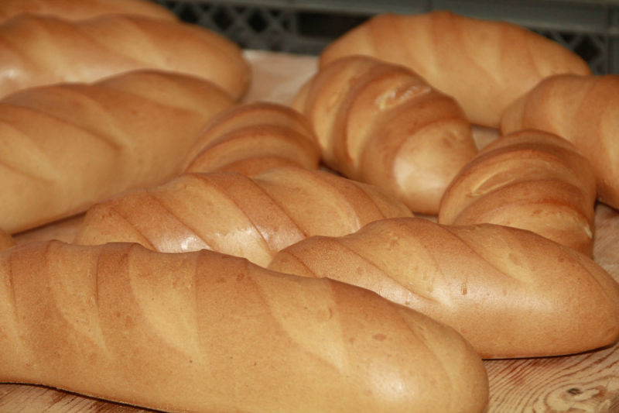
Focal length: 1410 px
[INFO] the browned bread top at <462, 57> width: 4 inches
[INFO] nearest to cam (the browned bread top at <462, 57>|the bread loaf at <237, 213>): The bread loaf
